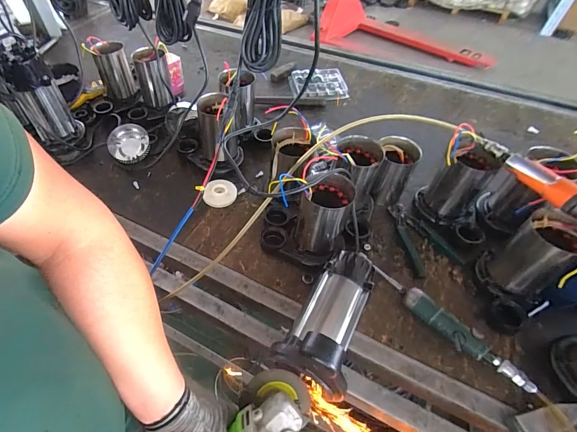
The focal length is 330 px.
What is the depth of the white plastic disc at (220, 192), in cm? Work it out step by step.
Edge pixels: (202, 193), (237, 193)
Real size parallel to the image plane: about 8.4 cm
Size in pixels = 237 - 202 = 35 px
Distance = focal length * real size / size in pixels = 330 * 8.4 / 35 = 79.2 cm
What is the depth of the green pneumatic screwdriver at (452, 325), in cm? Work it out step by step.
Edge pixels: (371, 264), (535, 394)
Real size parallel to the image plane: about 36.5 cm
Size in pixels = sqrt((535 - 371)^2 + (394 - 264)^2) = 209 px
Distance = focal length * real size / size in pixels = 330 * 36.5 / 209 = 57.6 cm
